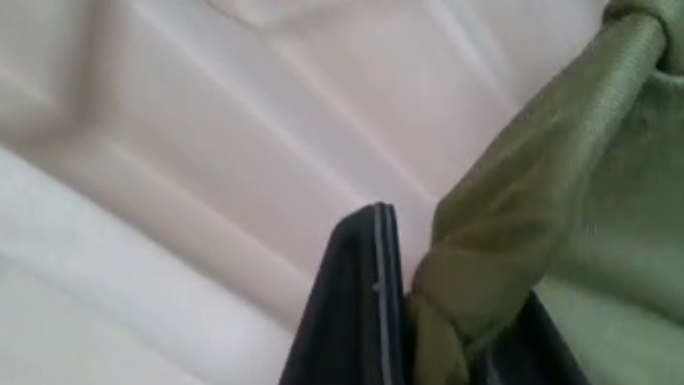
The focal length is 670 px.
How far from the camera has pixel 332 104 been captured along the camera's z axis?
584 mm

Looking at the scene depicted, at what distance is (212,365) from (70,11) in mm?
292

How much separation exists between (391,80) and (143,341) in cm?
31.8

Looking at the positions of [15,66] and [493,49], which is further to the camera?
[493,49]

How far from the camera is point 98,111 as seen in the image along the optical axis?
1.511 feet

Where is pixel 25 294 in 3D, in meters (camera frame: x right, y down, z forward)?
(-0.227, 0.073, 0.471)

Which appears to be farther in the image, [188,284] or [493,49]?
[493,49]

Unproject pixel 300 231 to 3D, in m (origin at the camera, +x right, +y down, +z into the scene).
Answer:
(-0.038, 0.034, 0.584)

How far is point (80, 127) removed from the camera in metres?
0.456

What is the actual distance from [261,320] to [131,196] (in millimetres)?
159

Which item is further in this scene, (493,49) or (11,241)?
(493,49)

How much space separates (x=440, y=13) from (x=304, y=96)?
0.564 ft

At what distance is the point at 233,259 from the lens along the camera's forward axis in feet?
1.766

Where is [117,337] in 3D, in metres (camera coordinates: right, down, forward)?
(-0.179, 0.115, 0.519)

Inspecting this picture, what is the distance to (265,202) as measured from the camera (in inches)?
21.97

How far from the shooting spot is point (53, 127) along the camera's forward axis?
0.443m

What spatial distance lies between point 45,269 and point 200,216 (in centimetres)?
12.3

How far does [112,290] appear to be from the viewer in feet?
1.528

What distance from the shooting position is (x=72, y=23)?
0.439m

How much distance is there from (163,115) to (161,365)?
212mm

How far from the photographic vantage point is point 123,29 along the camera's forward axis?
0.458 meters
